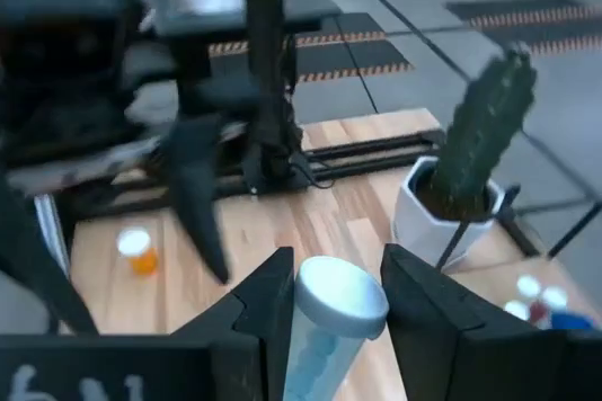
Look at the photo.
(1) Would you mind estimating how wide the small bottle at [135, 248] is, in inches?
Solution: 1.6
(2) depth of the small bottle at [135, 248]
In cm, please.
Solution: 52.4
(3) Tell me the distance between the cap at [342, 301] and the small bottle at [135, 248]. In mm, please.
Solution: 499
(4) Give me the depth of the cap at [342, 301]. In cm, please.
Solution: 9.3
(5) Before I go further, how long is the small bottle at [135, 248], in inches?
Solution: 3.0
